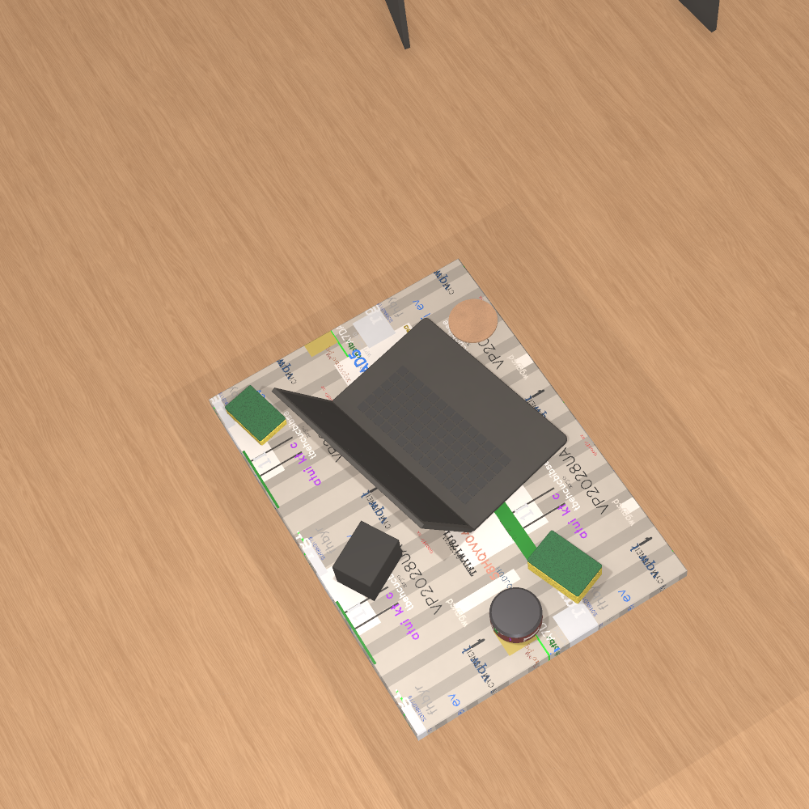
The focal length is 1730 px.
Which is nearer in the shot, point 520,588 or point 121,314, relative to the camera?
point 520,588

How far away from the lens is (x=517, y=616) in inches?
108.92

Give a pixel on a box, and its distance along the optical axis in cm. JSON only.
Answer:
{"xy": [367, 561], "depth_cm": 279.4}

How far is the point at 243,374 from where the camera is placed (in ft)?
12.263

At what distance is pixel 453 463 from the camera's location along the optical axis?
114.87 inches

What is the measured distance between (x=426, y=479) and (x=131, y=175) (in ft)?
4.687

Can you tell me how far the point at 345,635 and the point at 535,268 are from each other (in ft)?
3.026

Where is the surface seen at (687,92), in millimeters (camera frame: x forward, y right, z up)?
(3960, 646, 712)

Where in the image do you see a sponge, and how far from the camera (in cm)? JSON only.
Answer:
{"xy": [256, 415], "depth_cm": 297.8}

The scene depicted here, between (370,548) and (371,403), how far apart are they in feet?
0.966

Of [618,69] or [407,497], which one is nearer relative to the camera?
[407,497]

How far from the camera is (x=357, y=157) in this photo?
12.995 ft

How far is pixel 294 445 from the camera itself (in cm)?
297.4

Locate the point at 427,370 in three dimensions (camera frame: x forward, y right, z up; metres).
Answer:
(3.001, 0.040, 0.058)

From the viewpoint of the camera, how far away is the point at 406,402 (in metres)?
2.978

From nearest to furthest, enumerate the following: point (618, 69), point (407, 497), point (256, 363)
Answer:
point (407, 497)
point (256, 363)
point (618, 69)

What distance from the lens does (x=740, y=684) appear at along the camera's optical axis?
3.343 m

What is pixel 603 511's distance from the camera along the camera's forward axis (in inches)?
112.99

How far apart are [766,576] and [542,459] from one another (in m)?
0.758
